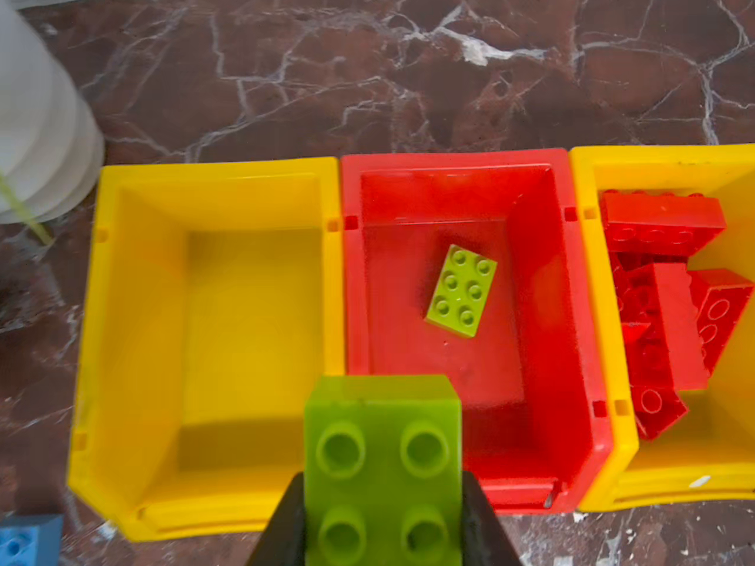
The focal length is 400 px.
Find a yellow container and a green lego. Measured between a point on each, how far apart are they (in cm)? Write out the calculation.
Yellow container: pixel (212, 330), depth ≈ 26.1 cm
Green lego: pixel (463, 286), depth ≈ 25.1 cm
Offset across the image ≈ 16.5 cm
Depth offset = 26.1 - 25.1 = 1.0 cm
Distance = √(offset across the image² + depth offset²) = √(16.5² + 1.0²) = 16.5 cm
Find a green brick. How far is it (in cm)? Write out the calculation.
Pixel: (381, 424)
Edges: (305, 500), (460, 500)
Apparent span = 460 - 305 = 155 px
True span ≈ 3.0 cm
Distance from the camera = focal length × true span / apparent span = 400 × 3.0 / 155 = 7.7 cm
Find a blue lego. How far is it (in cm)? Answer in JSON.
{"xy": [17, 546], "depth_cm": 21.9}
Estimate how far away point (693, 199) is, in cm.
22.6
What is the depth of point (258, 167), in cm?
20.3
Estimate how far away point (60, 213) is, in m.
0.269
